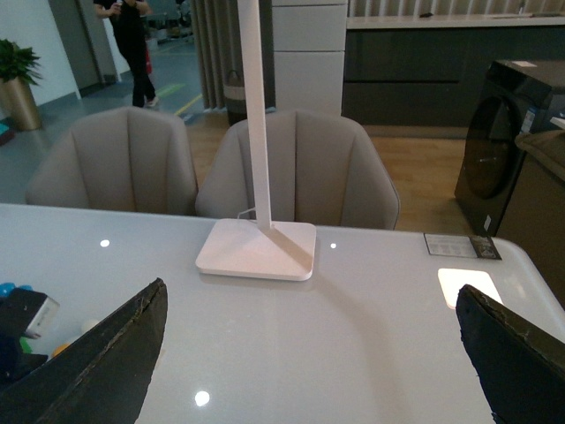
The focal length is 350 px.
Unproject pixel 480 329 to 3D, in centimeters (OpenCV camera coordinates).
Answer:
(5.0, 2.9, 8.8)

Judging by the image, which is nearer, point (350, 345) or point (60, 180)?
point (350, 345)

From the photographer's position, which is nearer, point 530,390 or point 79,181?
point 530,390

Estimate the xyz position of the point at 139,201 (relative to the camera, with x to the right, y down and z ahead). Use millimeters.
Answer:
(-428, -43, 1051)

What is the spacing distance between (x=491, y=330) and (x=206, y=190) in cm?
85.9

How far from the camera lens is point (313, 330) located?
56.3 centimetres

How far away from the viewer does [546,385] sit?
70 mm

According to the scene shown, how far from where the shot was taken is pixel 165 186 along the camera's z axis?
1004 mm

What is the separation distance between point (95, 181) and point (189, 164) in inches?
11.99

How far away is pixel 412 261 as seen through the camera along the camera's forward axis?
697 mm

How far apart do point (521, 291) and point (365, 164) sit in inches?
16.85

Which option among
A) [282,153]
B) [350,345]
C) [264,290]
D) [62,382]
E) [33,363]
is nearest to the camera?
[62,382]

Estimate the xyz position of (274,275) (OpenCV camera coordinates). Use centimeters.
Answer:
(-1.4, 10.8, 64.5)

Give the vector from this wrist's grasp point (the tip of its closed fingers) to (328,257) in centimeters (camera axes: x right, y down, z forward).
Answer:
(8.6, 6.1, 61.6)

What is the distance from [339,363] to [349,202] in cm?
48.9

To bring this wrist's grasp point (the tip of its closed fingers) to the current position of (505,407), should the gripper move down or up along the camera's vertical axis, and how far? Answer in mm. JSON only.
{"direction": "down", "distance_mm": 22}

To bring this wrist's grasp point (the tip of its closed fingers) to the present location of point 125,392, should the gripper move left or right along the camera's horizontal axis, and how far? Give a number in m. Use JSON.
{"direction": "left", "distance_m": 0.043}

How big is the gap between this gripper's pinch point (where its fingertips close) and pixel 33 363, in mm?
445

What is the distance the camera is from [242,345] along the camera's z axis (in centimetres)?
54.1

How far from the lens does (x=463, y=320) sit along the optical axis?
96mm

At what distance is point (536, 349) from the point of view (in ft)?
0.237

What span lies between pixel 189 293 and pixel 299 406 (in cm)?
28.1

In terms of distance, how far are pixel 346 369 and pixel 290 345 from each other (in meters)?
0.091

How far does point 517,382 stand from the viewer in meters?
0.077

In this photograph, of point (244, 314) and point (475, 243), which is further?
point (475, 243)

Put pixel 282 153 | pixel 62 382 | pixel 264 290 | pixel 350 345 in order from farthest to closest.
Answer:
pixel 282 153, pixel 264 290, pixel 350 345, pixel 62 382

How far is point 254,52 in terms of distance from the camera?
57.9 cm
